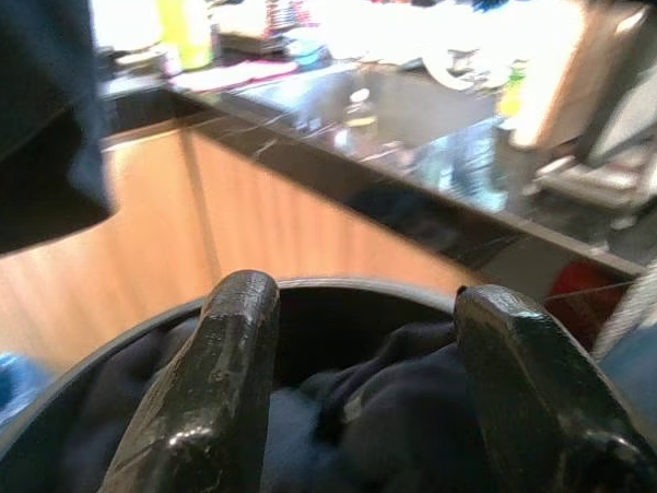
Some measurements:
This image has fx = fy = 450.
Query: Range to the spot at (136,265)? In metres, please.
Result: 1.17 m.
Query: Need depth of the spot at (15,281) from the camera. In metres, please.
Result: 1.00 m.
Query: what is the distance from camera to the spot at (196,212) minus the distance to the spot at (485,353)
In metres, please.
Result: 1.12 m.
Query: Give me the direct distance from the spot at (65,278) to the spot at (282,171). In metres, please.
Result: 0.63 m.
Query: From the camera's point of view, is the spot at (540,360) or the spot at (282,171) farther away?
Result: The spot at (282,171).
